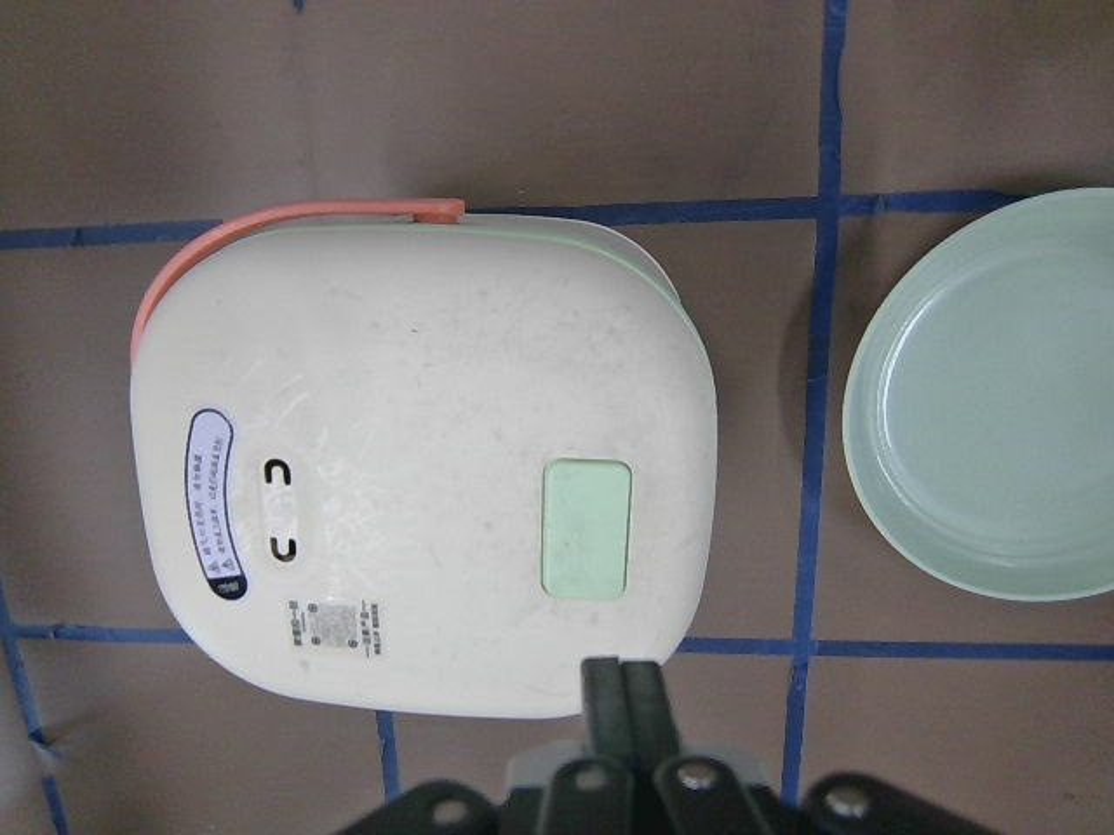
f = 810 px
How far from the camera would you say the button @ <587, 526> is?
241 millimeters
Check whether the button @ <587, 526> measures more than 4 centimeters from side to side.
no
